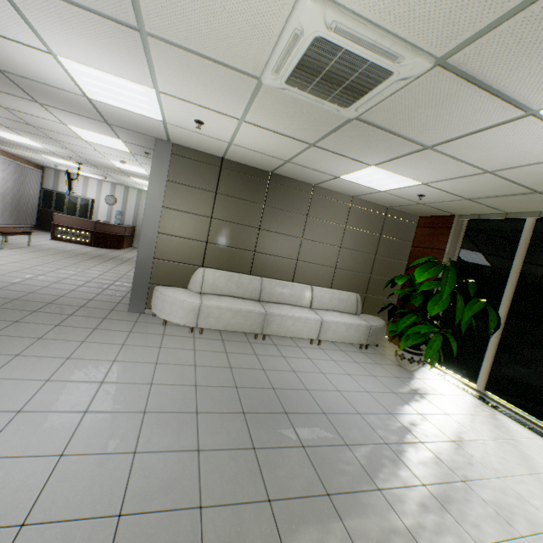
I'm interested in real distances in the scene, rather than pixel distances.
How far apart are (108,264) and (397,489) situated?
9929 mm

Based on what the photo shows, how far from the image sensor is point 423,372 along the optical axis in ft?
17.7

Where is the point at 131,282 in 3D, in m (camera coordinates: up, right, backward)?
(-0.30, -3.92, -7.59)

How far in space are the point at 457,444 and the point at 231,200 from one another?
16.8ft

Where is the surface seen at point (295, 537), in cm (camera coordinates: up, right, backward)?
(-176, 16, -180)

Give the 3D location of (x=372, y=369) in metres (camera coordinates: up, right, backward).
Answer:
(-1.79, 1.83, -4.95)

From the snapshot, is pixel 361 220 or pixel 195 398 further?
pixel 361 220

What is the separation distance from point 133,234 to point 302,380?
49.2ft

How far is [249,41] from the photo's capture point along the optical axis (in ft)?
6.63

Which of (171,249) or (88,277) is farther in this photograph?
(88,277)

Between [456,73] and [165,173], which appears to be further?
[165,173]

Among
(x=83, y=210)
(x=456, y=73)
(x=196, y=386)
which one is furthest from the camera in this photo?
(x=83, y=210)

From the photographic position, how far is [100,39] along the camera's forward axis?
7.80 feet

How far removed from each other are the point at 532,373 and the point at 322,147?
490 cm

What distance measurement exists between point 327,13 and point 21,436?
365cm

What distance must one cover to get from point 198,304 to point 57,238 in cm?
1108

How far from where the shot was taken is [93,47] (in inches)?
99.6

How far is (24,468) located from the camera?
6.13ft

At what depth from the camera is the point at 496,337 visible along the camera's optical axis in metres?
4.89

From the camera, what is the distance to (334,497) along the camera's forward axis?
7.07ft

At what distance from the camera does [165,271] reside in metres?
5.34

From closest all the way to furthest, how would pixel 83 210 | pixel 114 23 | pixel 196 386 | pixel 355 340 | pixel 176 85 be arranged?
pixel 114 23 → pixel 176 85 → pixel 196 386 → pixel 355 340 → pixel 83 210

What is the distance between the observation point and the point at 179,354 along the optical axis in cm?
398
